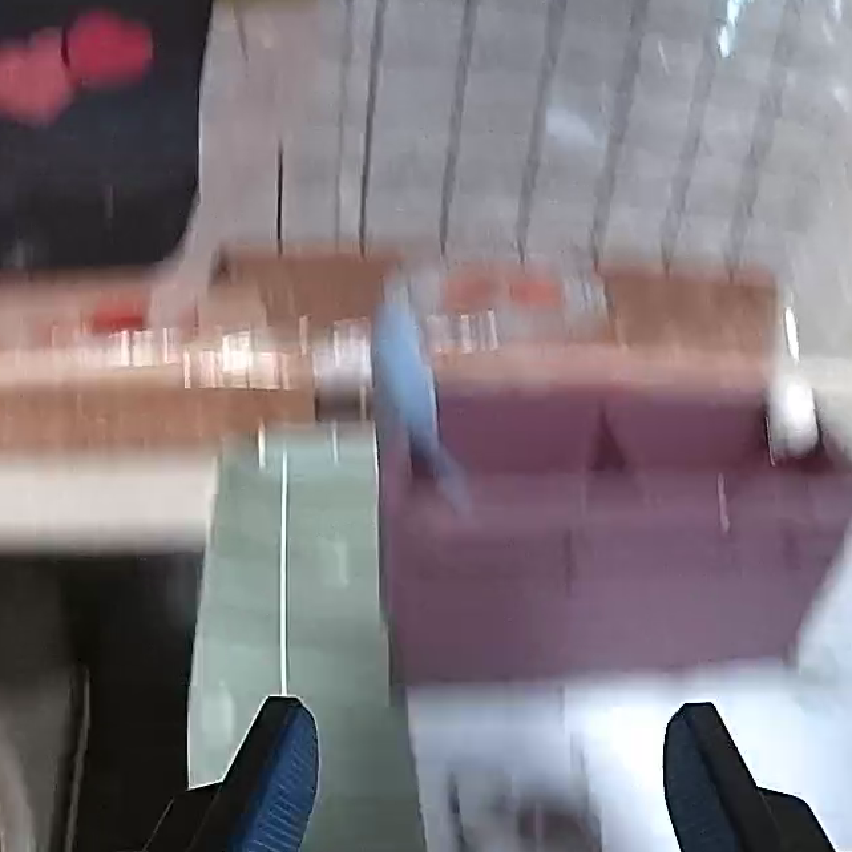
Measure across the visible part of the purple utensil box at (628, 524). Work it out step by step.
Actual span ≈ 11.7 cm
Endpoints: (625, 388), (632, 670)
Apparent span = sqrt((632 - 625)^2 + (670 - 388)^2) = 282 px
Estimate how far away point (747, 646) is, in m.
0.335
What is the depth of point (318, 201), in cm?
37.2
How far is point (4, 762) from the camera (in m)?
0.257
